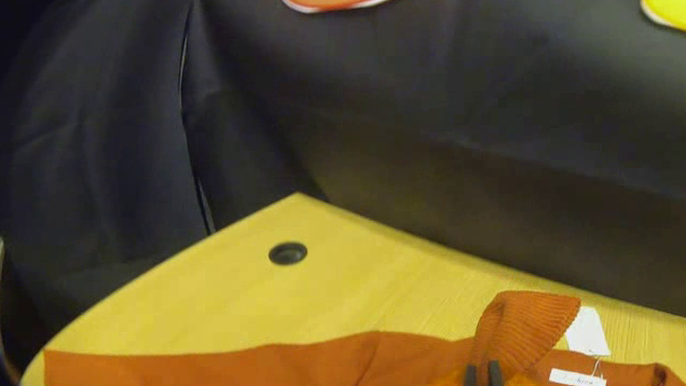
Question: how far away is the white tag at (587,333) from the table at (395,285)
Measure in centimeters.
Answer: My estimate is 23.5 centimeters.

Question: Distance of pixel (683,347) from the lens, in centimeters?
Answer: The camera is 20.0 centimeters from pixel (683,347).

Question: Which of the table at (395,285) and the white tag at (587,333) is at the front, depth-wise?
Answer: It looks like the white tag is nearer.

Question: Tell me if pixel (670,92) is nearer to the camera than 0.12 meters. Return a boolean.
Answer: False

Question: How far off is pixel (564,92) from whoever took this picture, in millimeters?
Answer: It's about 249 millimeters away.

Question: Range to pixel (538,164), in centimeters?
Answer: Somewhere near 29.4 centimeters.

